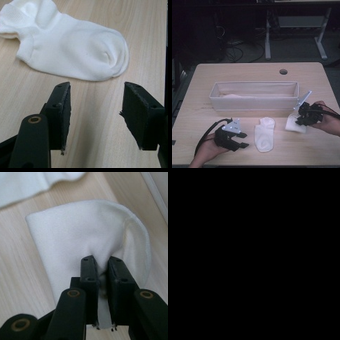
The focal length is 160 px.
Operator: Distance from camera: which is greater, point (65, 267) or point (6, 252)?
Robot: point (6, 252)
Operator: distance camera the folded white sock near (87, 238)
Answer in cm. Roughly is fine.
Robot: approximately 11 cm
Operator: Say the depth of point (46, 240). Answer in cm. Roughly is fine.
Robot: approximately 11 cm
